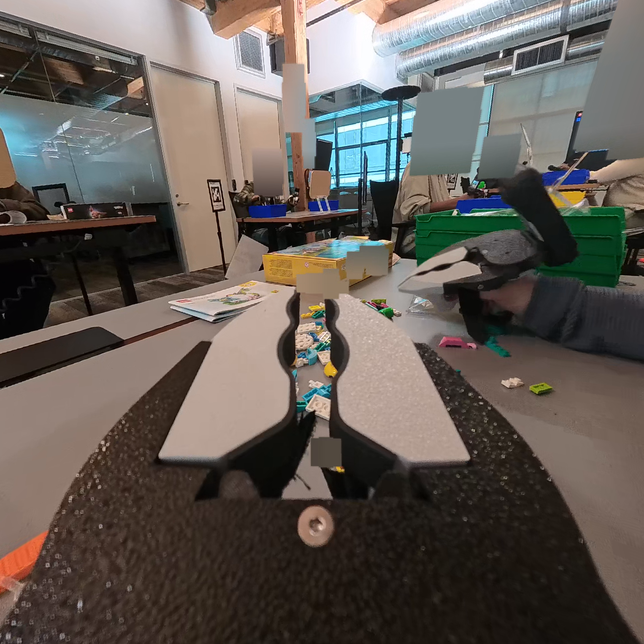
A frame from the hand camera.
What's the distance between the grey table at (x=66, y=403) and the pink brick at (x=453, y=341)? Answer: about 39.6 cm
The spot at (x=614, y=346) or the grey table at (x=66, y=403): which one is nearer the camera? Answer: the grey table at (x=66, y=403)
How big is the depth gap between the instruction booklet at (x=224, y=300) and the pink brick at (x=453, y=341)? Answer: about 18.5 cm
